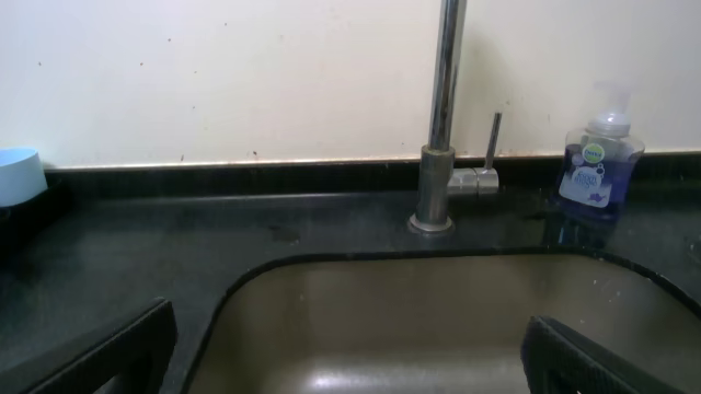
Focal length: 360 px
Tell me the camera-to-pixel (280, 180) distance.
48.6 centimeters.
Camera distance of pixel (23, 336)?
30.1 centimeters.
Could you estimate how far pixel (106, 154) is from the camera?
48.0 centimeters.
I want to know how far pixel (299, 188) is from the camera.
49.2 centimeters.
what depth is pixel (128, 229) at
44.2 centimeters.
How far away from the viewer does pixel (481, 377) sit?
42.3 centimeters.
